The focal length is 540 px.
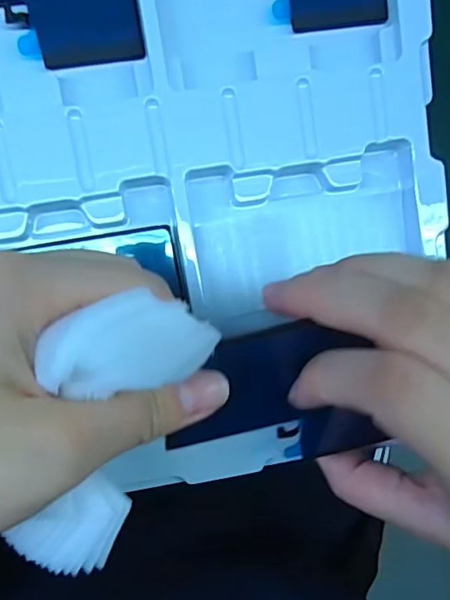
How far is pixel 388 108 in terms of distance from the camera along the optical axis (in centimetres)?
23.5

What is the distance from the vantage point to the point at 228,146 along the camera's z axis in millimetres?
227

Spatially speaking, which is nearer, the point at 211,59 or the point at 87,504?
the point at 87,504

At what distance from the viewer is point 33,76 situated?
222 mm

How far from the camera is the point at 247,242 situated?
8.95 inches

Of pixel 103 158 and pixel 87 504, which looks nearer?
pixel 87 504

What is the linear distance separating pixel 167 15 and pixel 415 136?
0.110 metres

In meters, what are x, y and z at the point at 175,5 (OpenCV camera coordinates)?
(-0.020, -0.112, 0.230)

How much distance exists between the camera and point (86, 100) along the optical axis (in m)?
0.221

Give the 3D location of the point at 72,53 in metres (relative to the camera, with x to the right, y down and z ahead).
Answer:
(-0.060, -0.092, 0.224)

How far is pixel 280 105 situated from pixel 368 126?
0.122 ft

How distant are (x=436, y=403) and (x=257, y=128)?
133 millimetres

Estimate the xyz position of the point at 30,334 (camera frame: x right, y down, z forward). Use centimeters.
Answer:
(-5.0, 1.0, 13.7)

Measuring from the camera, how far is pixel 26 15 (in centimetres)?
22.3

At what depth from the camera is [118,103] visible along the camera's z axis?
22.2 cm

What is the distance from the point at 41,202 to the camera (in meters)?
0.217

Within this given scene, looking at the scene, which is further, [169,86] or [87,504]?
[169,86]

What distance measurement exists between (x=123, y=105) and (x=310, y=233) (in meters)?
0.092

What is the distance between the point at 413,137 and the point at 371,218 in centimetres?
3.5

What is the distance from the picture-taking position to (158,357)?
13.4 cm
